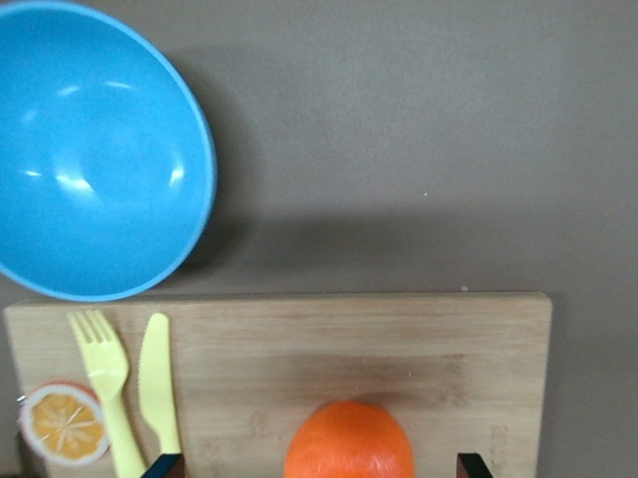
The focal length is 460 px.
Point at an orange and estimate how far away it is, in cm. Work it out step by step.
Position in the image: (349, 463)
Endpoints: (284, 469), (414, 469)
Size in pixels = 414 - 284 = 130 px
True size ≈ 7.3 cm
Distance = focal length · true size / size in pixels = 460 · 7.3 / 130 = 25.8 cm
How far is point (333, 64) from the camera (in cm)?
25.0
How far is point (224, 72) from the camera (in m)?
0.252
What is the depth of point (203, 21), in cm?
24.6
